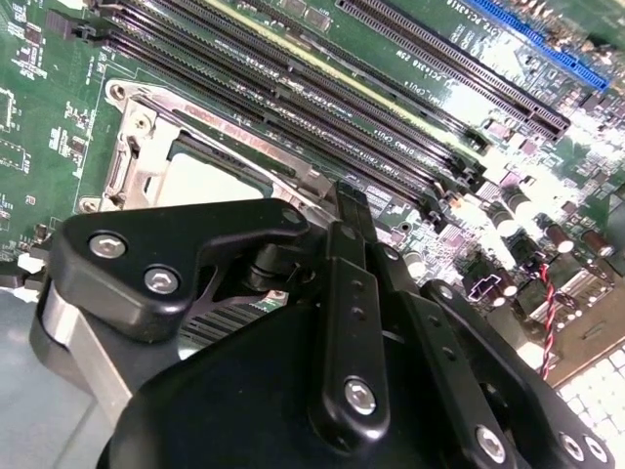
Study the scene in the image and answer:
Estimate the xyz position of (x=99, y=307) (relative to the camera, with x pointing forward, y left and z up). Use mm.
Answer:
(69, 38, -14)

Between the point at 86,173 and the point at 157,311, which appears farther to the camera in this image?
the point at 86,173

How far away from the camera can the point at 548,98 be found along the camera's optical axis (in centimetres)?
13.6

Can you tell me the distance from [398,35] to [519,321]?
13.1 cm

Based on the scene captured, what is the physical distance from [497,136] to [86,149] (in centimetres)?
16.2

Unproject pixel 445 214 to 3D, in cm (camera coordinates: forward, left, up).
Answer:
(14.8, -5.1, 0.7)

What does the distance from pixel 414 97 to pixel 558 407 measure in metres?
0.10

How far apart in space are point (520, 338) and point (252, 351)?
142 mm

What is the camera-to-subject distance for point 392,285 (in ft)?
0.35

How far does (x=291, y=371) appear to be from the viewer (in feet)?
0.23

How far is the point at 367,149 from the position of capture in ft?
0.48

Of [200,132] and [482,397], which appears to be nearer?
[482,397]

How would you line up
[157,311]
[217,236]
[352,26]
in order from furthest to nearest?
[352,26] → [217,236] → [157,311]

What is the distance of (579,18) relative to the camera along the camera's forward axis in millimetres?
80

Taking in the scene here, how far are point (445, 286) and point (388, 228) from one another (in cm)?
4.9

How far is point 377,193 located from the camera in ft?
0.52

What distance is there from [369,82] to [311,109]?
0.02m

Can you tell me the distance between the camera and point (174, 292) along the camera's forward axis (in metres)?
0.07

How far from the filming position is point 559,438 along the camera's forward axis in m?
0.08

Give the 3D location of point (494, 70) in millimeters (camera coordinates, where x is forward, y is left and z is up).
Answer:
(132, -63, 56)

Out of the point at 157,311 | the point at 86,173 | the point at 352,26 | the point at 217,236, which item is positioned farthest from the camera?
the point at 86,173

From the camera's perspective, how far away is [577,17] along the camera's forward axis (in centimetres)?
8.1
